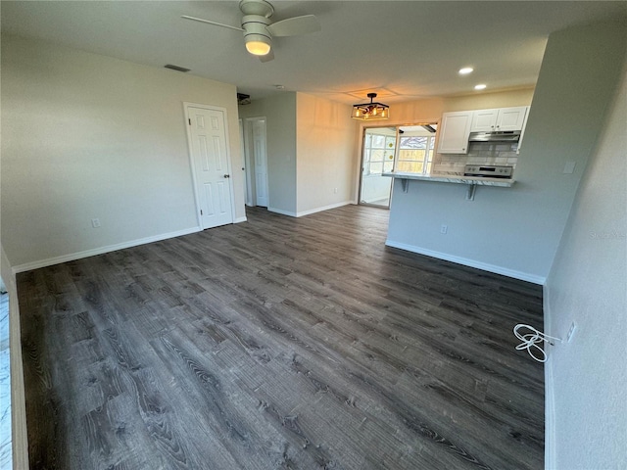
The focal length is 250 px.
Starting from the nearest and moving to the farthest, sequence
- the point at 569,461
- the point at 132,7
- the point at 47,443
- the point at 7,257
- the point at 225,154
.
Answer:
the point at 569,461 → the point at 47,443 → the point at 132,7 → the point at 7,257 → the point at 225,154

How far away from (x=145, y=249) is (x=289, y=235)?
2169mm

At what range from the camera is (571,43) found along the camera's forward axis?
2271 mm

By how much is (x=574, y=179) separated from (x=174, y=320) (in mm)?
3964

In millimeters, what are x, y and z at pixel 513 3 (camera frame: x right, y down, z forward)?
(1495, -1729, 1860)

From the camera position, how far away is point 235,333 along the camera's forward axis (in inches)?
78.8

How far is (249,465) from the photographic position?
1.17 metres

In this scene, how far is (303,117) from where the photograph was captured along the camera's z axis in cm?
503

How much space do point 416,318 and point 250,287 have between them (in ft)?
5.48

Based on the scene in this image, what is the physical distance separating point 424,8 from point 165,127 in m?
3.57

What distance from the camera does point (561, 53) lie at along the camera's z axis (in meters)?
2.32

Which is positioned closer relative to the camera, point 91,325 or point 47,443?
point 47,443

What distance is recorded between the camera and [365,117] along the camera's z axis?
432 centimetres

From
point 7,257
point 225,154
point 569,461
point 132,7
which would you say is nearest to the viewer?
point 569,461

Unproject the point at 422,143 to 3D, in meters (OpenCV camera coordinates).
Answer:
(2.52, -2.11, 5.75)

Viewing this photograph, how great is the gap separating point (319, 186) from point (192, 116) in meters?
2.96

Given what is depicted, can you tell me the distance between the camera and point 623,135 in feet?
4.76

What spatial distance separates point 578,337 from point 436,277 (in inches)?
65.4

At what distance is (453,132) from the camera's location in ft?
16.2

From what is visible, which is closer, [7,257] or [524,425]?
[524,425]

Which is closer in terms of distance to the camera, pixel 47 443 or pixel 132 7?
pixel 47 443

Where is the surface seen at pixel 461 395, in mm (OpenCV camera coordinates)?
(904, 975, 1518)

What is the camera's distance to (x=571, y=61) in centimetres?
230
